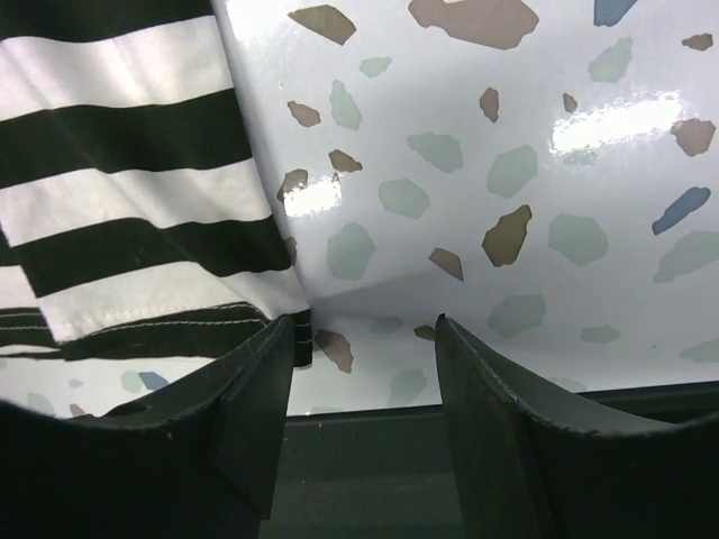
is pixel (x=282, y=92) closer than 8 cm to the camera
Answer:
No
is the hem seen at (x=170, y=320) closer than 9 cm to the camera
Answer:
No
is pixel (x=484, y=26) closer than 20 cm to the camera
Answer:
Yes
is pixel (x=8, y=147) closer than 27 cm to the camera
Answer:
Yes
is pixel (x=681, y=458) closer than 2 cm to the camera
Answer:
No
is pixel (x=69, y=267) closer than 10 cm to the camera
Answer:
No
